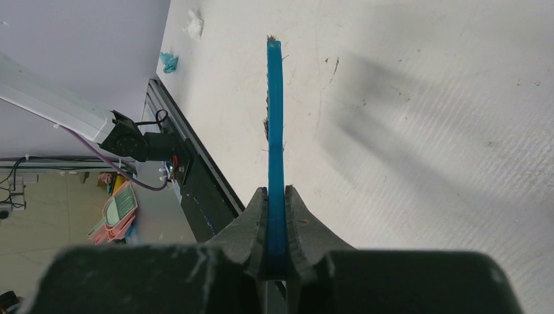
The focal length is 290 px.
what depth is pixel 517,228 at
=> Close to 181 millimetres.
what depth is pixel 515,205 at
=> Close to 182 millimetres.
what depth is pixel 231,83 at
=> Close to 473 millimetres.
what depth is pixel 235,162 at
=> Close to 454 millimetres.
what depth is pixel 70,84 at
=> Close to 756 millimetres.
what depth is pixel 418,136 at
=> Close to 232 millimetres.
